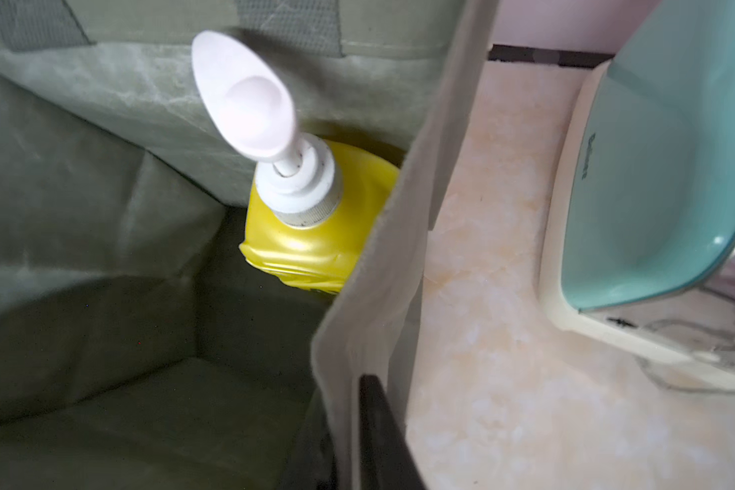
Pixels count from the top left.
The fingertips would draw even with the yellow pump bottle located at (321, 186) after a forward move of 0.058 meters.
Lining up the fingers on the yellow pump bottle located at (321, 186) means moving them 0.011 meters to the left and 0.036 meters up.
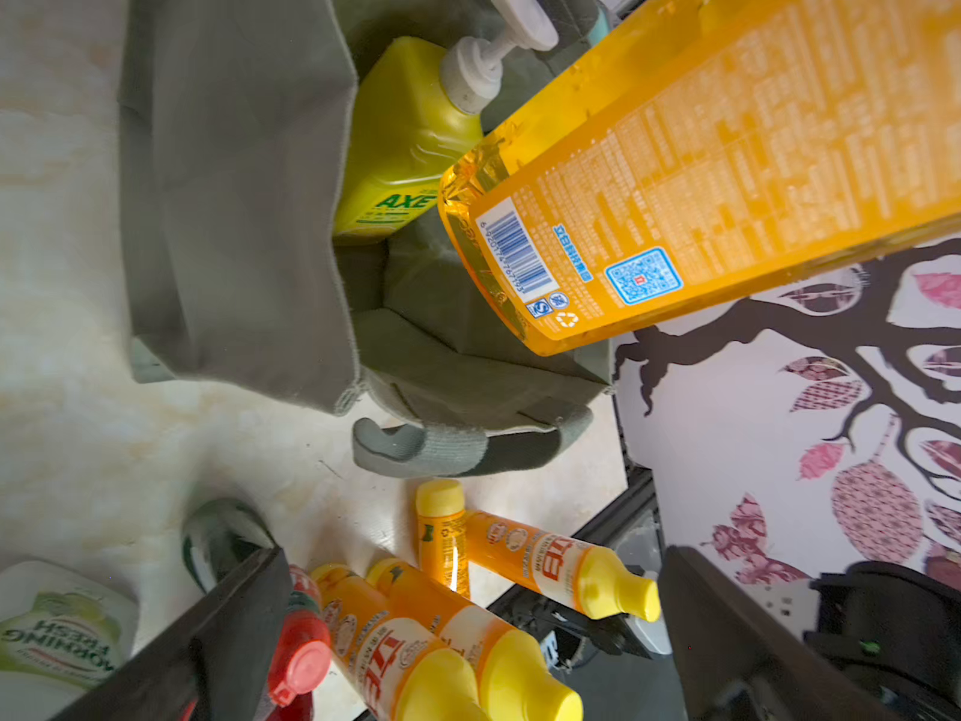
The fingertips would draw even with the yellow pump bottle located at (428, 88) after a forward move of 0.218 meters.
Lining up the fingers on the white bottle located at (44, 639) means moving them 0.209 meters to the left and 0.121 meters down.
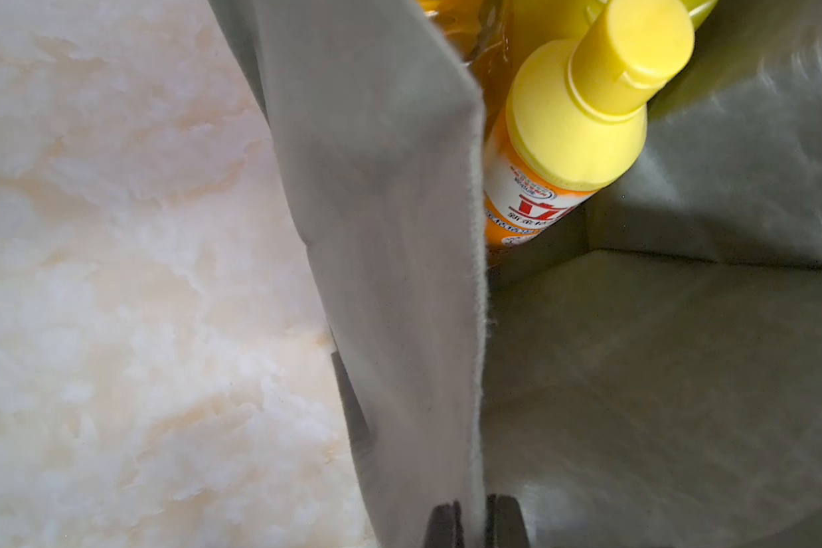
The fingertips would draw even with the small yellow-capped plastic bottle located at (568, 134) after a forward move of 0.092 meters.
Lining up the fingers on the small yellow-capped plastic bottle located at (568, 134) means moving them 0.035 meters to the right and 0.061 meters up.
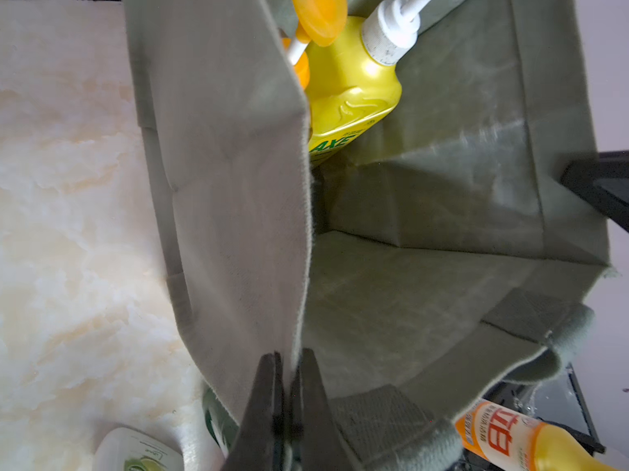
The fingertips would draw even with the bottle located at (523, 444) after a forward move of 0.079 meters.
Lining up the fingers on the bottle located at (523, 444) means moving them 0.231 meters to the right and 0.214 meters down.
